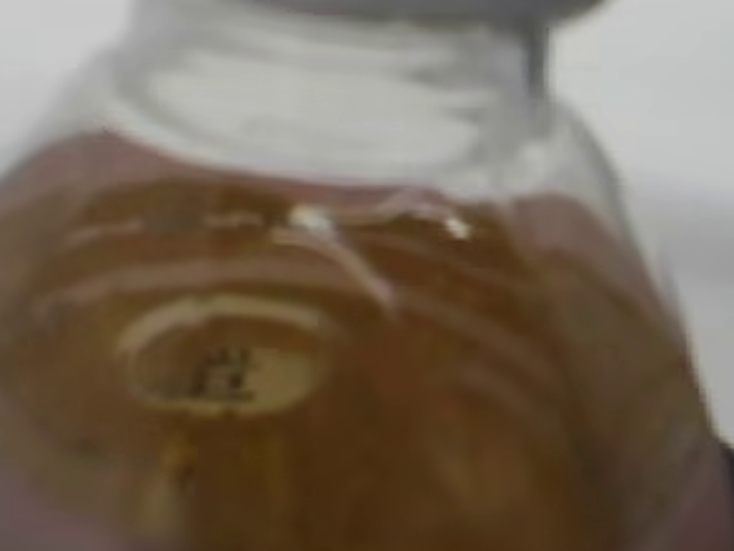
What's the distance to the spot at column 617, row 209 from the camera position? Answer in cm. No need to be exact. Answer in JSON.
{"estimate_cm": 43}
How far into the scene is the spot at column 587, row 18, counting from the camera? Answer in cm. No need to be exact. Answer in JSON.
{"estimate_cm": 57}
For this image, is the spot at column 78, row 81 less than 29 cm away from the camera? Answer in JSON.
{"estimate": false}
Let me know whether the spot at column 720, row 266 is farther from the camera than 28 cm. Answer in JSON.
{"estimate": true}
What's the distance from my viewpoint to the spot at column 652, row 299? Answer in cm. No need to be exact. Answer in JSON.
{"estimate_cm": 38}
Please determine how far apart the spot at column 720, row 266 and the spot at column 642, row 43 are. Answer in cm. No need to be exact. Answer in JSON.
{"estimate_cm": 18}
